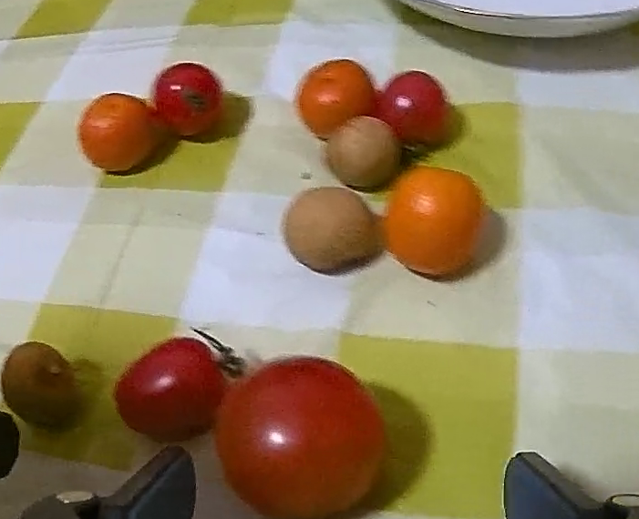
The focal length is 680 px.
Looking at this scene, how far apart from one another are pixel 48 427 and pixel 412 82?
175 mm

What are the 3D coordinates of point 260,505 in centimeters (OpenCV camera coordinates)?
(-1.5, 6.1, 16.0)

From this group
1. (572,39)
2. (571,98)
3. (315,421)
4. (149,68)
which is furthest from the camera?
(149,68)

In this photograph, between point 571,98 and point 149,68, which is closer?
point 571,98

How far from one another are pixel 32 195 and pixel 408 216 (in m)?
0.160

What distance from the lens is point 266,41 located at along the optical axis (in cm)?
30.9

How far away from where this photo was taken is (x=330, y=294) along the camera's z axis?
0.219 m

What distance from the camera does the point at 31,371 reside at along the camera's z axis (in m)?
0.190

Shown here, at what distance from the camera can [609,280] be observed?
8.13 inches

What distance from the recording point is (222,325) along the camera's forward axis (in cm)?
21.7

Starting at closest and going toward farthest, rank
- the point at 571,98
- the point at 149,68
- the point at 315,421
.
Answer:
the point at 315,421, the point at 571,98, the point at 149,68

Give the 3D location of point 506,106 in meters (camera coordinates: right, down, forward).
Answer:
(0.075, -0.062, 0.262)

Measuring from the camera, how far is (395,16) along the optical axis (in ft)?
1.012

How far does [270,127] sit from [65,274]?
0.100 metres

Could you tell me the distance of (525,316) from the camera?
20.4 centimetres

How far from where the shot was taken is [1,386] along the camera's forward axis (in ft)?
0.635

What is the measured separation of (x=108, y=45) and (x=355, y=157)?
0.558ft

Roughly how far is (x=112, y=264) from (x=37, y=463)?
0.255 feet

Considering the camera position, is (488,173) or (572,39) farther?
(572,39)

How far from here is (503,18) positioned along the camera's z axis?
24.7 centimetres

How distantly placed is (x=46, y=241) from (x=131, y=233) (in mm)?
36

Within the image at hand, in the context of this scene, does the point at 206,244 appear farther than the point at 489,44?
No

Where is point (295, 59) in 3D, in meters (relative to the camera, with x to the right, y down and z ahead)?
(-0.011, -0.090, 0.298)
